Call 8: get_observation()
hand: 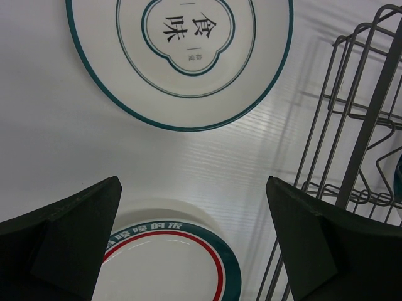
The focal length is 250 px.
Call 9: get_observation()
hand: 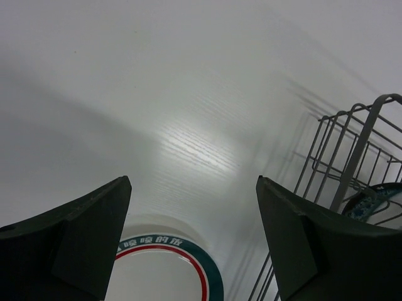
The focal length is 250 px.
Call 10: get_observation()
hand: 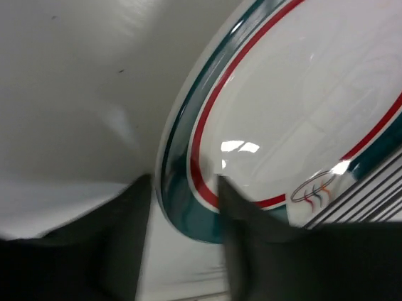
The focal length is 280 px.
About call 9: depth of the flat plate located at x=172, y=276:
31.0 centimetres
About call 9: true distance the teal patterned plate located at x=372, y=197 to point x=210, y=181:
26.1 centimetres
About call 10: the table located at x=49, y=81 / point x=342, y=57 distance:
12.4 centimetres
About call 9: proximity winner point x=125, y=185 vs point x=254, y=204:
point x=125, y=185
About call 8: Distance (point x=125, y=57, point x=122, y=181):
12.1 centimetres
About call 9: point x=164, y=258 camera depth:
30.3 centimetres
